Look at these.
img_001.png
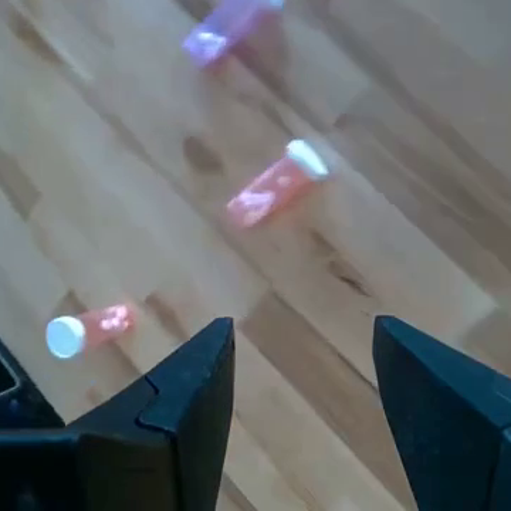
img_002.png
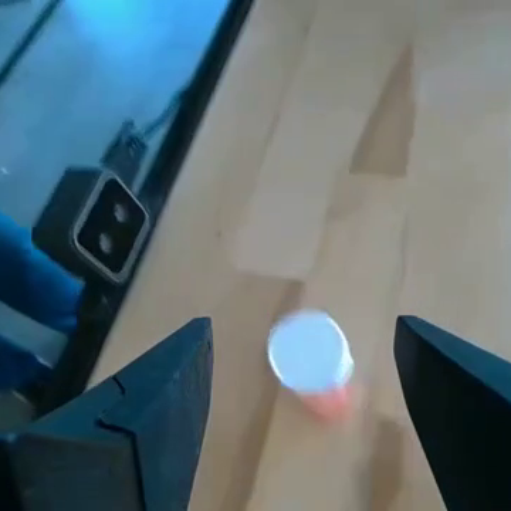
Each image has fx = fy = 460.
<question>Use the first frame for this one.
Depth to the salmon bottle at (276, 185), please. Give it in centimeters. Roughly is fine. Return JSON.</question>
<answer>{"answer_cm": 30}</answer>
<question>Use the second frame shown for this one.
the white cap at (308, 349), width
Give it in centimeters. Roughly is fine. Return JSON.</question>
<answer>{"answer_cm": 3}</answer>
